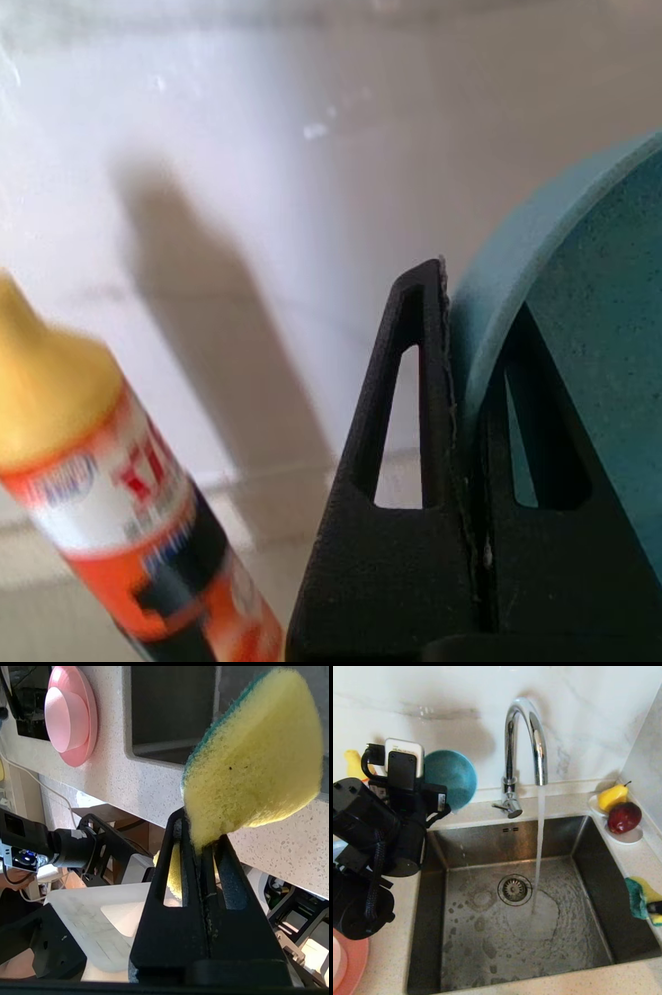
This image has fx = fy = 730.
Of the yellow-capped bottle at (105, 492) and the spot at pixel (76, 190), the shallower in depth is the yellow-capped bottle at (105, 492).
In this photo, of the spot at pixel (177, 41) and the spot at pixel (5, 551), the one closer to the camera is the spot at pixel (177, 41).
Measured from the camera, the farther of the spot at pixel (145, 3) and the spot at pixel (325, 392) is the spot at pixel (325, 392).
